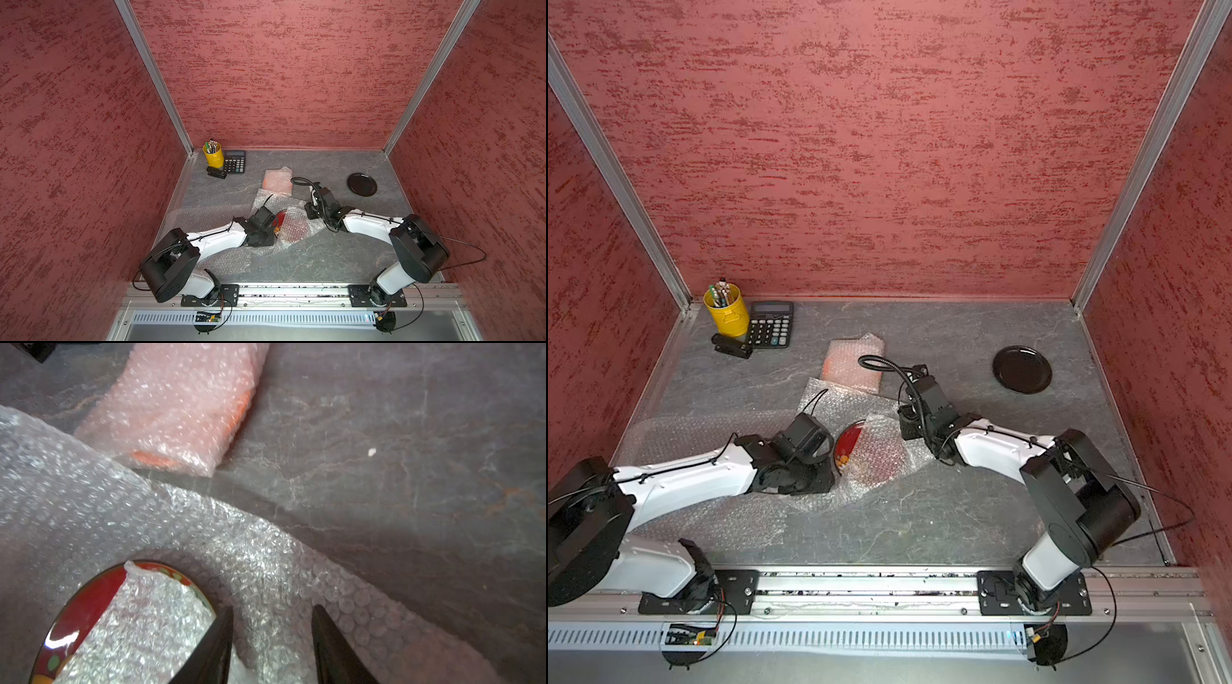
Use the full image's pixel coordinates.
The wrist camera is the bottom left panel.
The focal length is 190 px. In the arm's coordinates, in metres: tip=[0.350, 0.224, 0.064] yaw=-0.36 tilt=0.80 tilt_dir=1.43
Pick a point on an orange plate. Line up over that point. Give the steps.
Orange plate: at (177, 408)
Where the gripper would land: (284, 605)
Gap right in the picture ≈ -0.082 m
Gap up in the picture ≈ 0.142 m
Picture right, in the arm's axes = (cos(yaw), sin(yaw)) = (cos(-0.36), sin(-0.36)) = (0.936, -0.352)
Picture up, in the arm's axes = (-sin(yaw), cos(yaw)) = (0.352, 0.936)
Move = gap right × picture right + gap up × picture up = -0.082 × (0.936, -0.352) + 0.142 × (0.352, 0.936) = (-0.027, 0.162) m
Goal = tip + move = (0.350, 0.224) + (-0.027, 0.162) = (0.323, 0.386) m
Length of the move = √((-0.027)² + 0.162²) = 0.164 m
Lined up before moving (within 0.02 m)? 0.164 ≥ 0.02, so no
